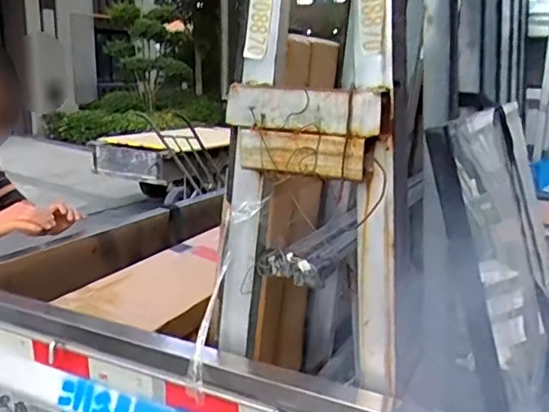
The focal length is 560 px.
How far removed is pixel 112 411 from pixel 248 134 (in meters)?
0.58

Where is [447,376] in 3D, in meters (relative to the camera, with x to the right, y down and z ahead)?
(0.416, 0.409, 1.353)

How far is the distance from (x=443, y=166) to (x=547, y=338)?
91.8 cm

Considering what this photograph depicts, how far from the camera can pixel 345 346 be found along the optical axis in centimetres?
133.9

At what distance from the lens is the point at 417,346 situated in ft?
4.44

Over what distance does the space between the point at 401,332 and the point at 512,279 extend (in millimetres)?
582

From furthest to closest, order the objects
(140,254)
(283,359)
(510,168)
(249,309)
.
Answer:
1. (140,254)
2. (510,168)
3. (283,359)
4. (249,309)

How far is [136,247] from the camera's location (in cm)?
181.1

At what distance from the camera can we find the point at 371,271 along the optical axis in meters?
0.81

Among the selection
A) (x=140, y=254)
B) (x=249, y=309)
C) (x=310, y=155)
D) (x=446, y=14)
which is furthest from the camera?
(x=140, y=254)

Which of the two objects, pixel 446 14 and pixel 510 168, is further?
pixel 510 168

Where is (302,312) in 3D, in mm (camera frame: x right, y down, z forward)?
(67, 257, 1354)

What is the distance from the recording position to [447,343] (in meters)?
1.34

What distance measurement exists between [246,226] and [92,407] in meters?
0.49

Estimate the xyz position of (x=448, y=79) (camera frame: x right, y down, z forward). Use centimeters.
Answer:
(34.5, -25.1, 111.4)

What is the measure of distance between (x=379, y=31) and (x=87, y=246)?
1213 millimetres

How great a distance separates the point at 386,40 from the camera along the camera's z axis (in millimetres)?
750

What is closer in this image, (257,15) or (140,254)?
(257,15)

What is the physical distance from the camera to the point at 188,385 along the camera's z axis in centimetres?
91.1

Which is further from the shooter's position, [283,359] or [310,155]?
[283,359]

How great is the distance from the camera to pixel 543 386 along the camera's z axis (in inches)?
58.95

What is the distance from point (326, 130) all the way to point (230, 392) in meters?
0.44

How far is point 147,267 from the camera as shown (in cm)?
148.5
